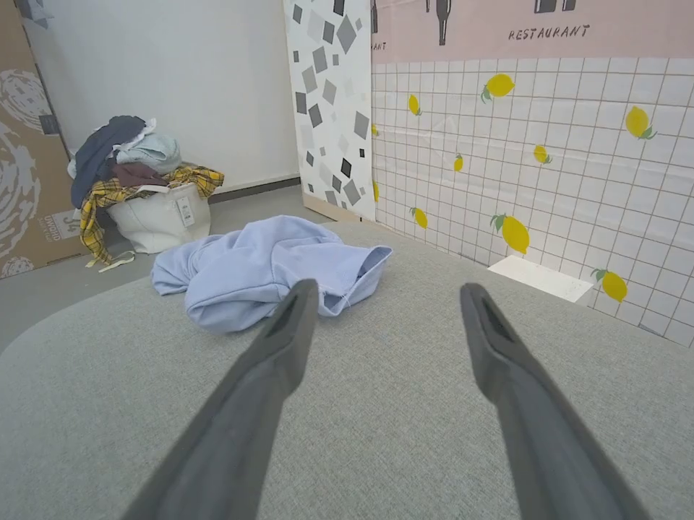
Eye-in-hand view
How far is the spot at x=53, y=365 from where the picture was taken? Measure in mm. 360 mm
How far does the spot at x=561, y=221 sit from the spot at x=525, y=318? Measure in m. 0.579 m
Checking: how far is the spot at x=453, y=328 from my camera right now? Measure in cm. 33.1 cm
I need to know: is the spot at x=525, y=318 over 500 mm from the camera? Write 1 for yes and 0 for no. 0
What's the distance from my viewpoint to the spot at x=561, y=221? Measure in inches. 31.4 in
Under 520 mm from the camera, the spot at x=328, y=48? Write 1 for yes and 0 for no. 0
